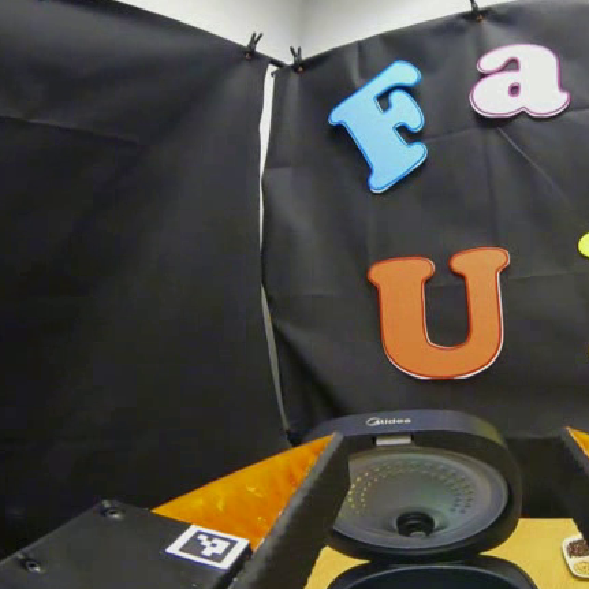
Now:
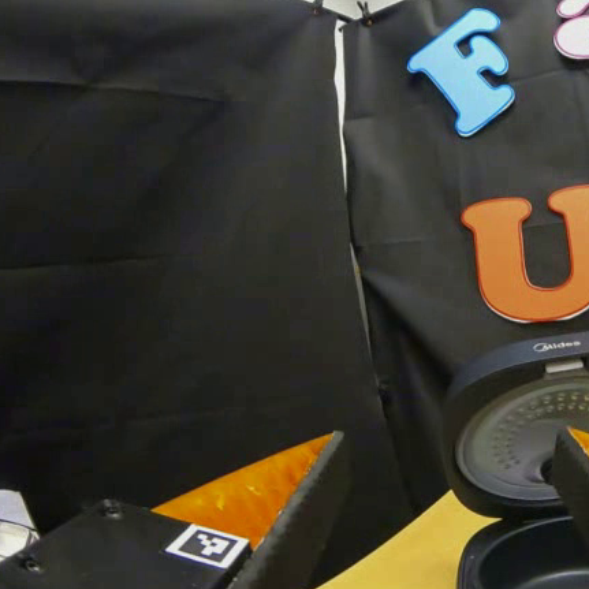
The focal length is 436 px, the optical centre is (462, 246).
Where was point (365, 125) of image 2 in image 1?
[284, 174]
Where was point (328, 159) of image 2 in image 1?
[246, 208]
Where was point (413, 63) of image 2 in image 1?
[334, 115]
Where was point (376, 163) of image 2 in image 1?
[292, 214]
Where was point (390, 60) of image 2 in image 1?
[314, 110]
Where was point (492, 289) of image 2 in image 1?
[394, 345]
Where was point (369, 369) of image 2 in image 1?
[278, 415]
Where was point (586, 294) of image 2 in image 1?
[484, 355]
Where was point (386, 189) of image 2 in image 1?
[299, 241]
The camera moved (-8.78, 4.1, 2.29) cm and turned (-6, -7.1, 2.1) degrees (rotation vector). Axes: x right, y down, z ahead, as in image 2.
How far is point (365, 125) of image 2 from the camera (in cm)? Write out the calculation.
Match in image 1: (284, 174)
Lens distortion: too large to triangulate
Estimated depth ~ 104.3 cm
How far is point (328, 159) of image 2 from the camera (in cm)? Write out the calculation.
Match in image 1: (246, 208)
Lens distortion: too large to triangulate
Estimated depth ~ 99.1 cm
